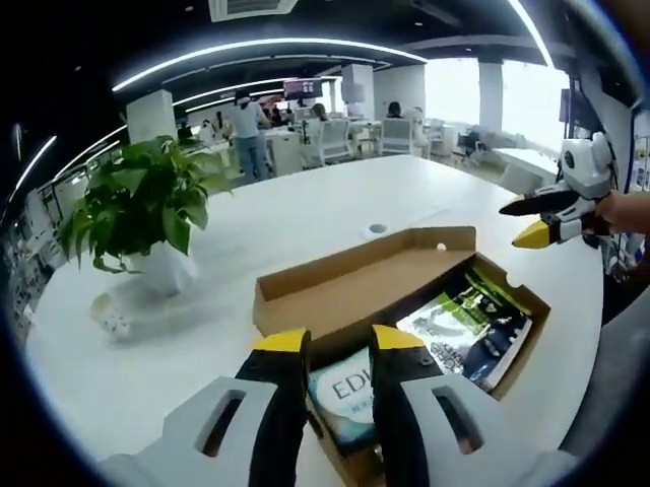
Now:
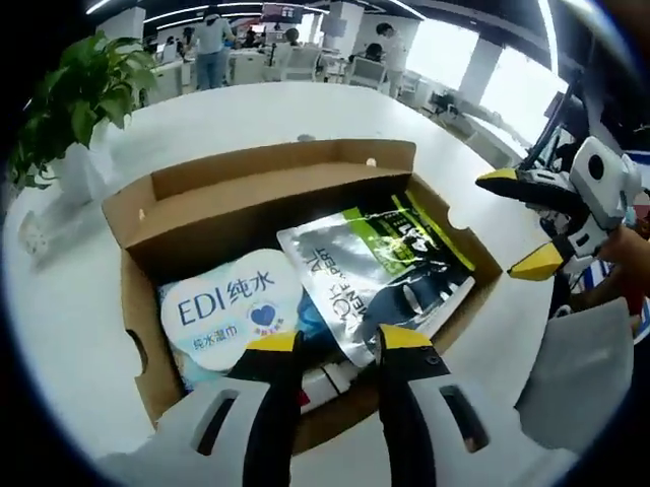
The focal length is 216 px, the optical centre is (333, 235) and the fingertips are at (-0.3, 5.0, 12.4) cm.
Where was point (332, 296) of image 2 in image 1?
[442, 358]
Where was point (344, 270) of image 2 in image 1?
[446, 339]
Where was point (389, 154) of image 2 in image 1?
[454, 238]
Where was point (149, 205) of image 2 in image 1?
[262, 306]
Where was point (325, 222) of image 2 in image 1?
[427, 309]
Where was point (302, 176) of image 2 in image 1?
[391, 270]
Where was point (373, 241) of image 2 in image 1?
[460, 315]
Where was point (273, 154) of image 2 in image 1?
[361, 254]
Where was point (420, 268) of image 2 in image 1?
[494, 324]
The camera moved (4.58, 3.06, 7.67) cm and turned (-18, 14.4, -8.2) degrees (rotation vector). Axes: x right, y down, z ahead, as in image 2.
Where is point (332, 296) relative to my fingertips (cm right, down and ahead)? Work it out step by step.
In image 1: (442, 358)
Lens distortion: too large to triangulate
Estimated depth ~ 14.2 cm
Right of the camera = (x - centre x) * depth / focal length = (332 - 333) * 14.2 / 216 = -0.1 cm
Down from the camera = (y - centre y) * depth / focal length = (296 - 235) * 14.2 / 216 = 4.0 cm
Offset = (right, down, depth) - fingertips = (-0.1, 4.0, 14.2) - (-0.3, 5.0, 12.4) = (0.2, -1.0, 1.8) cm
Between the fingers? no
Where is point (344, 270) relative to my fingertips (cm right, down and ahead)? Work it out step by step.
In image 1: (446, 339)
Lens distortion: too large to triangulate
Estimated depth ~ 15.7 cm
Right of the camera = (x - centre x) * depth / focal length = (344 - 333) * 15.7 / 216 = 0.8 cm
Down from the camera = (y - centre y) * depth / focal length = (270 - 235) * 15.7 / 216 = 2.5 cm
Offset = (right, down, depth) - fingertips = (0.8, 2.5, 15.7) - (-0.3, 5.0, 12.4) = (1.1, -2.5, 3.3) cm
Between the fingers? no
